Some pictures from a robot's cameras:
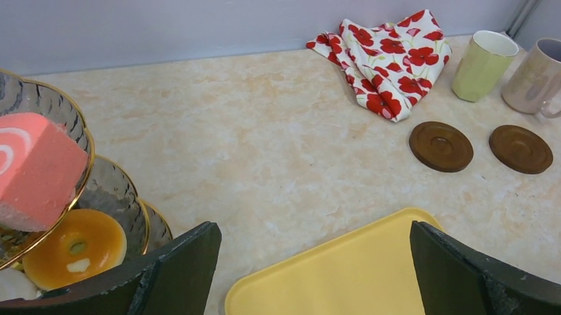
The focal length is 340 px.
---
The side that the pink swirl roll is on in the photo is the left.
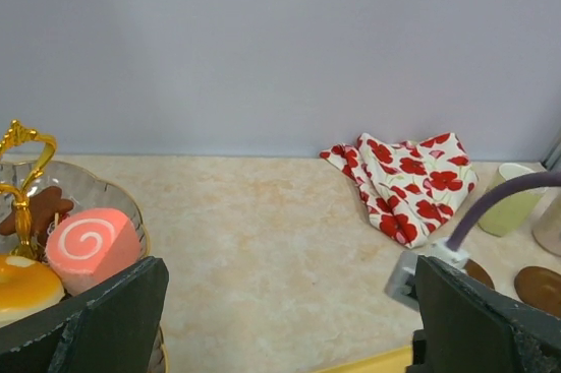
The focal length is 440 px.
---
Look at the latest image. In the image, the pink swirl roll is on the left.
